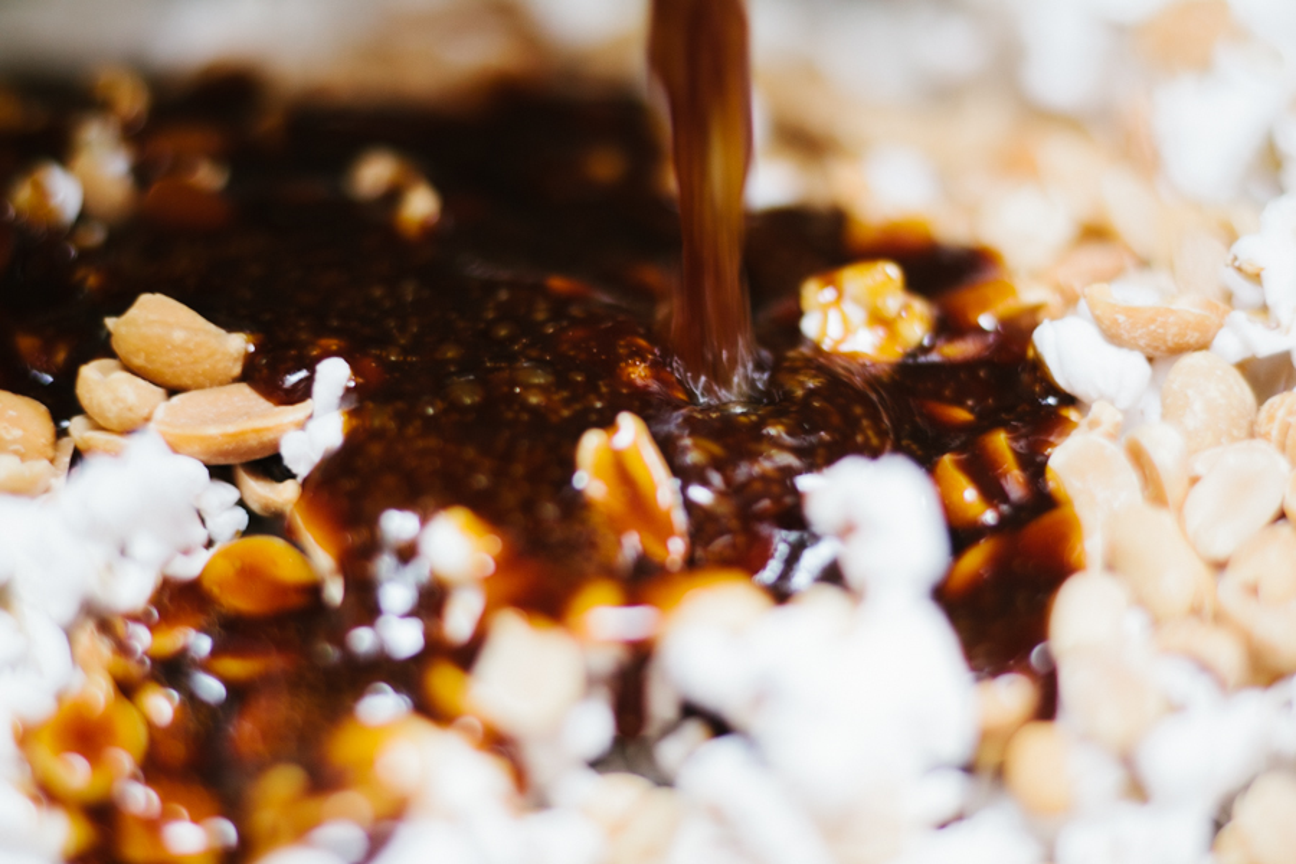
larger camera distance the spot at (x=138, y=173) or the blanched peanut at (x=226, y=424): The spot at (x=138, y=173).
camera depth of the spot at (x=533, y=464): 13.4cm.
measured depth of the popcorn at (x=1090, y=363): 14.5cm.
the spot at (x=625, y=664) camera depth: 13.0cm.
viewer distance to the spot at (x=1138, y=411): 14.7cm.
dist the popcorn at (x=1090, y=363) to the blanched peanut at (x=226, y=424): 8.7cm.
